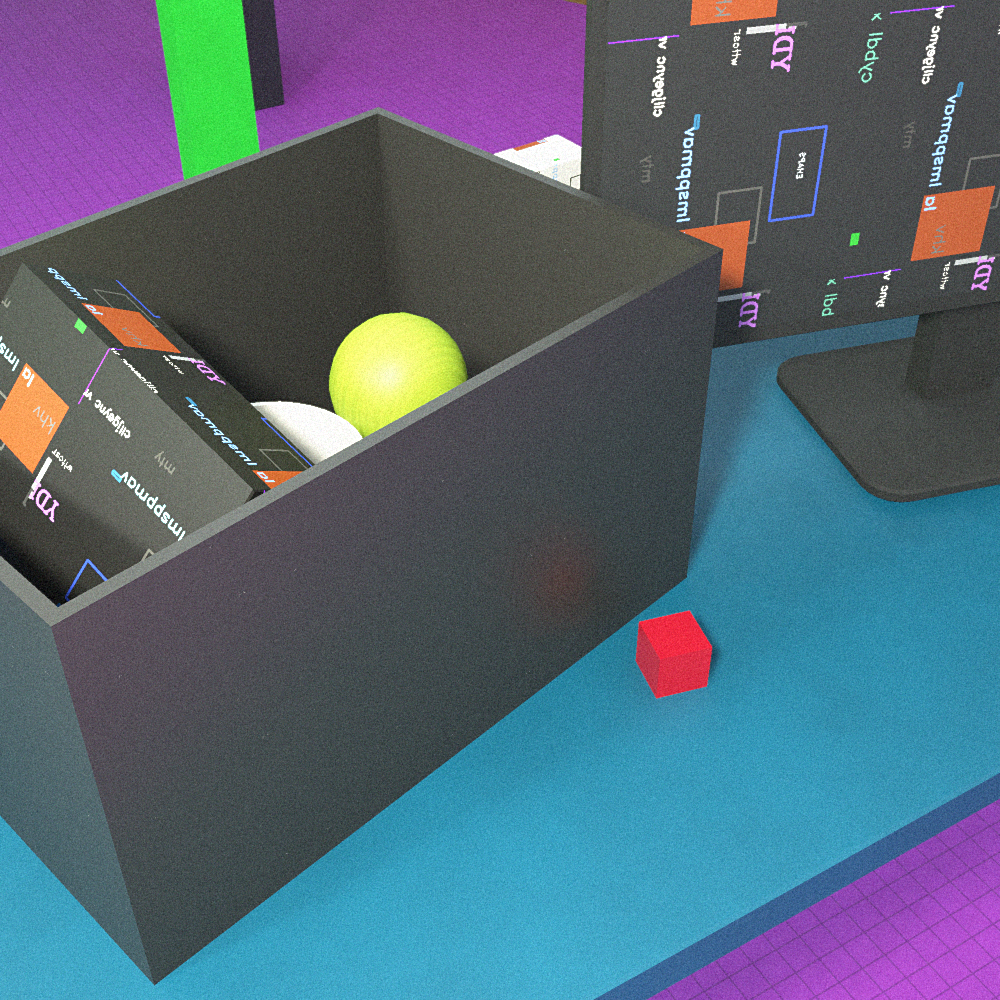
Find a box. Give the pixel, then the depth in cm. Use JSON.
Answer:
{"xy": [115, 432], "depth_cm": 55.7}

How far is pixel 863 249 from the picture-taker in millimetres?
834

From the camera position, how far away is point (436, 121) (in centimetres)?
358.2

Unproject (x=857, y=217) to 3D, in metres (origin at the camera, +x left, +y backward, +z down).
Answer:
(-0.217, -0.818, -0.171)

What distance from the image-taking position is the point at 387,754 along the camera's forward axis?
0.655 metres

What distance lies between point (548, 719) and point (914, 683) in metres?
0.204

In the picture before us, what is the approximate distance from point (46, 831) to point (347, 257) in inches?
15.63

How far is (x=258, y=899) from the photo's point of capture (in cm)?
62.9

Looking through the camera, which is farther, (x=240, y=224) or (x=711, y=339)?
(x=240, y=224)

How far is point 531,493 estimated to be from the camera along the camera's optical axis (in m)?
0.646

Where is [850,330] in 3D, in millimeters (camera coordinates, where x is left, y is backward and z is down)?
(-269, -1034, -130)

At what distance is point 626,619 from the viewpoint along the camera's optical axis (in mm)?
778

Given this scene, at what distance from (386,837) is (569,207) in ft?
1.128

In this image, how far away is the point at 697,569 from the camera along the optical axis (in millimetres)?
817

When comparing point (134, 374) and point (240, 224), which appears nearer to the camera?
point (134, 374)

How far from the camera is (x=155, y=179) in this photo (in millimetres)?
3308

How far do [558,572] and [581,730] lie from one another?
8.8 cm
